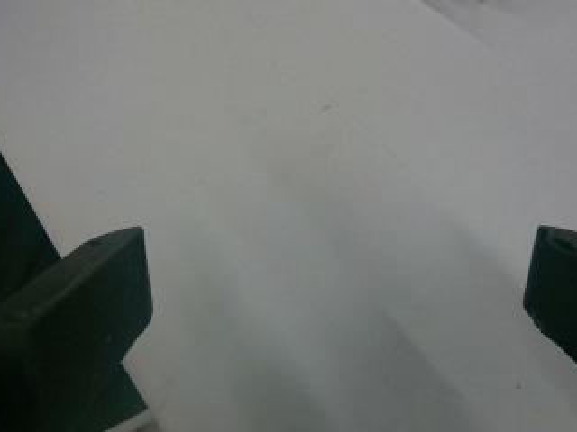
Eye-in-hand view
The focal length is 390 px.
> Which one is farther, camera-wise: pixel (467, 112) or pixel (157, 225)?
pixel (467, 112)
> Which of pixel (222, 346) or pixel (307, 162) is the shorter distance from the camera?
pixel (222, 346)
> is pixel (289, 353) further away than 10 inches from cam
no
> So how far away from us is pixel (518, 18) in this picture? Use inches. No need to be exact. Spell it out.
eight inches
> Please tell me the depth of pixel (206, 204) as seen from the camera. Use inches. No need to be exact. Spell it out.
six inches
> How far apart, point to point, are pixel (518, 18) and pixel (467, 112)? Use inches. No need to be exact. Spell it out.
three inches
